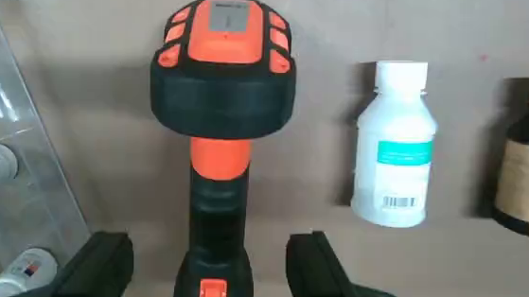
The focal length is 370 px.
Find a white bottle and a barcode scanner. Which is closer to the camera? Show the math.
White bottle: at (392, 145), depth: about 21.3 cm
Barcode scanner: at (222, 123), depth: about 15.7 cm
Comparison: 15.7 < 21.3
Closer to the camera: barcode scanner
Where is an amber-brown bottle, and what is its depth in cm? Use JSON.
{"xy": [520, 169], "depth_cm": 22.9}
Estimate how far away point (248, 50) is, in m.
0.17
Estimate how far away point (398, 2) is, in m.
0.23
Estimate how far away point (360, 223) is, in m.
0.27
